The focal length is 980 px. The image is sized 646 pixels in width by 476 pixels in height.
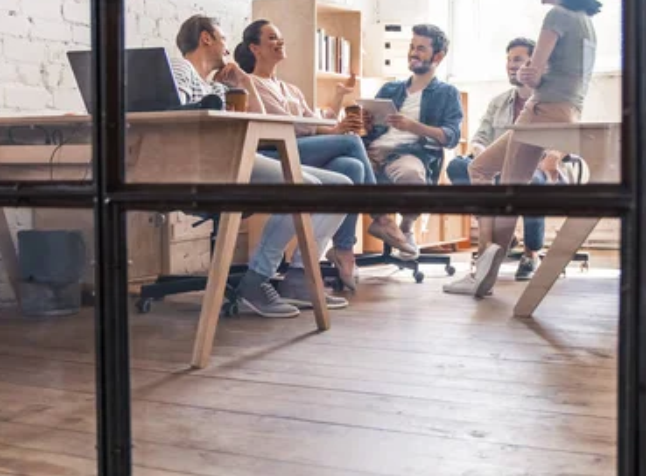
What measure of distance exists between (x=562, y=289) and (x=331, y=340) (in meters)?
1.51

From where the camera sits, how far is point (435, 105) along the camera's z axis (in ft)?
15.2

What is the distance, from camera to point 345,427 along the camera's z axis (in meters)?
1.98

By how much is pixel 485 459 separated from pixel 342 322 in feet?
5.37

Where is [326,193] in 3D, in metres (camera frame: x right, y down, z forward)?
(0.00, -0.06, 1.27)

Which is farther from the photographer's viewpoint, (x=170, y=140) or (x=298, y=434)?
(x=170, y=140)

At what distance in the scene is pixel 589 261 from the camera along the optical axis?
521 centimetres

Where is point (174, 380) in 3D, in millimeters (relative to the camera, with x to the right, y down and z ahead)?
(-371, 356, 2492)

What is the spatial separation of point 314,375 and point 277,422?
1.58ft

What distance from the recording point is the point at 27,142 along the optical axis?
3663 millimetres

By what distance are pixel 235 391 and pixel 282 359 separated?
0.39 m

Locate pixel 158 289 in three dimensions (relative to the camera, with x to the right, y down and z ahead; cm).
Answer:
(-61, 19, 372)

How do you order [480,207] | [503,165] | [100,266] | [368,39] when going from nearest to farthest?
[480,207]
[100,266]
[503,165]
[368,39]

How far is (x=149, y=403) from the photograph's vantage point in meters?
2.26

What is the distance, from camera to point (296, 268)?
403 centimetres

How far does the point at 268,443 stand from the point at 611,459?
631mm

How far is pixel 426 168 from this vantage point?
4181mm

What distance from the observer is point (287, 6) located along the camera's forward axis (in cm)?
539

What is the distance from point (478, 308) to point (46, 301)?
1.61 metres

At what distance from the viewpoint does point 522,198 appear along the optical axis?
114cm

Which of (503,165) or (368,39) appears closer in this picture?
(503,165)

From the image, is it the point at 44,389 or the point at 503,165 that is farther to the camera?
the point at 503,165

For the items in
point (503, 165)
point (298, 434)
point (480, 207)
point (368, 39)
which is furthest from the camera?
point (368, 39)
